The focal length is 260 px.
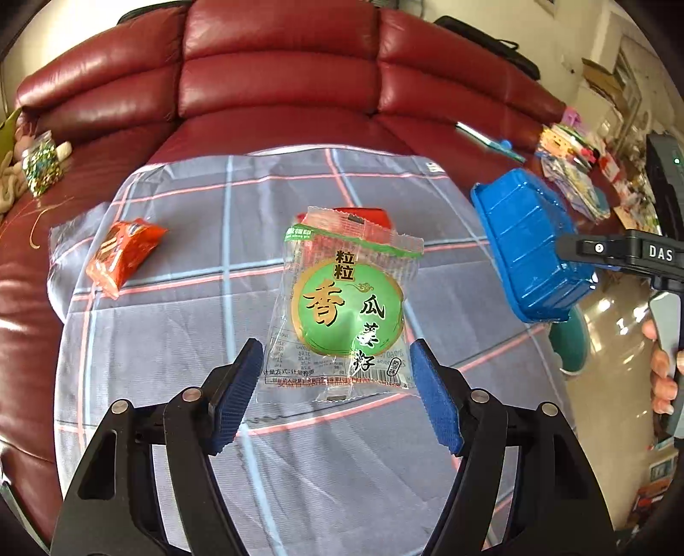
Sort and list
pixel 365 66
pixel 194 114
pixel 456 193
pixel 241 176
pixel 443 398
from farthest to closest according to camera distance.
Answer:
pixel 365 66 > pixel 194 114 > pixel 456 193 > pixel 241 176 > pixel 443 398

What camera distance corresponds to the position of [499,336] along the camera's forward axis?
0.256m

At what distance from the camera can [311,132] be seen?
0.601m

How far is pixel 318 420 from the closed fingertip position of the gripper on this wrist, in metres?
0.096

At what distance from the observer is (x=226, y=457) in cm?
15.5

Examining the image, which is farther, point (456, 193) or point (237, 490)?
point (456, 193)

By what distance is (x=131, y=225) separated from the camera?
228mm

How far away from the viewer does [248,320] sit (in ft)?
0.747

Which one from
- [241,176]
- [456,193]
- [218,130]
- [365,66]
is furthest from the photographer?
[365,66]

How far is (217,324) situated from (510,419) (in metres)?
0.227

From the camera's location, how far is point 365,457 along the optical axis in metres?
0.172

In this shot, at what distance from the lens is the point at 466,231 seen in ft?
1.159

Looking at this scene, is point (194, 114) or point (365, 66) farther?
point (365, 66)

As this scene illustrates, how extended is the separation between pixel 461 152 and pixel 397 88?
35.7 cm

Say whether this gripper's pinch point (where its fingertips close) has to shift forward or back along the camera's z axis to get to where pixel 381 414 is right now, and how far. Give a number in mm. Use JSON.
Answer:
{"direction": "forward", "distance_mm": 65}

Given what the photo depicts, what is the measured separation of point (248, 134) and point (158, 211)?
1.233 ft

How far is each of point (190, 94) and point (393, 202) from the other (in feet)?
2.576

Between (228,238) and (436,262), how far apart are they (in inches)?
9.73

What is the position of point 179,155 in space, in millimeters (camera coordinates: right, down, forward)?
(-335, -264, 452)

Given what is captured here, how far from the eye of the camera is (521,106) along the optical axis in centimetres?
90.0

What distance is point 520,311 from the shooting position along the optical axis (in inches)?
6.29

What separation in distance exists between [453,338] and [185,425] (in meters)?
0.253

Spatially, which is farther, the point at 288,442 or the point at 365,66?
the point at 365,66

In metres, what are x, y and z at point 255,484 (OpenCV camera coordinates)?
(-0.060, 0.156, 0.147)

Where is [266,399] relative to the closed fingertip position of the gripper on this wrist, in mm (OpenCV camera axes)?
(-54, 62, 59)

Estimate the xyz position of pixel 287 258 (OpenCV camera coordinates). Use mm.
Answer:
(-23, -10, 129)

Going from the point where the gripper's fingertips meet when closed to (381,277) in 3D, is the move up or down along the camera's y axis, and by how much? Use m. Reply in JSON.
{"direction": "up", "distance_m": 0.035}
